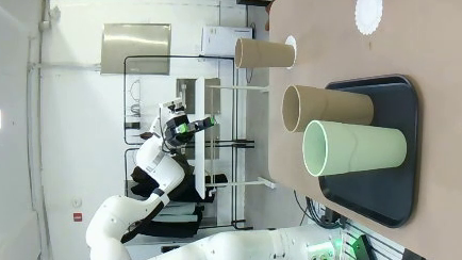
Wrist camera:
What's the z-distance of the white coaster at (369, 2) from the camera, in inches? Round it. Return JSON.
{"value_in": 26}
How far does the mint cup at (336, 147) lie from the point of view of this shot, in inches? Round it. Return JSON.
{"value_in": 22}
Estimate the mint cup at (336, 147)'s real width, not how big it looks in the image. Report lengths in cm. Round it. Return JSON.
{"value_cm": 7}
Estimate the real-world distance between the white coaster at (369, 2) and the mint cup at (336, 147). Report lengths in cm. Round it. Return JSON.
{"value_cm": 34}
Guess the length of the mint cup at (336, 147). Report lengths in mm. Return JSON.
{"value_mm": 175}
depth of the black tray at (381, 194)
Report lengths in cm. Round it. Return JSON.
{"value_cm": 68}
